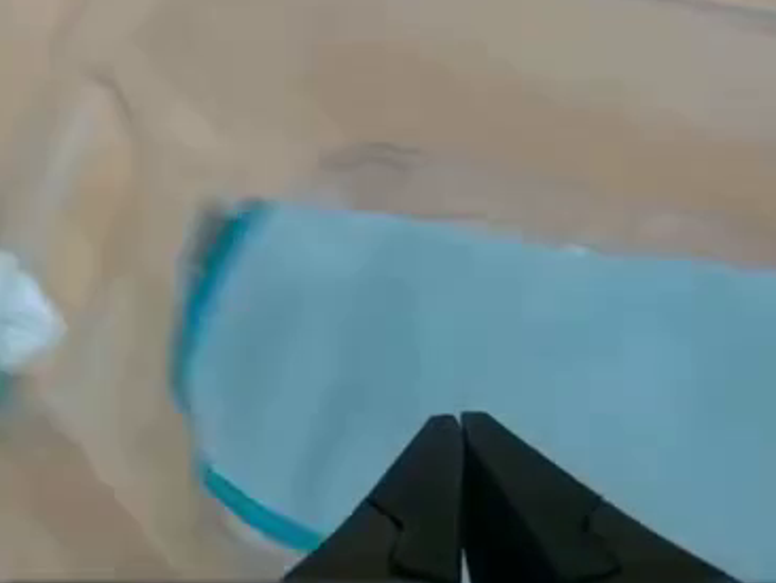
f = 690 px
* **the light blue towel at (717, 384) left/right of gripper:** Right.
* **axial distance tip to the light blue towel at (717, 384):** 7.3 cm.
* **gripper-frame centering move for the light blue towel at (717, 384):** Right: 7.9 cm / down: 2.5 cm.
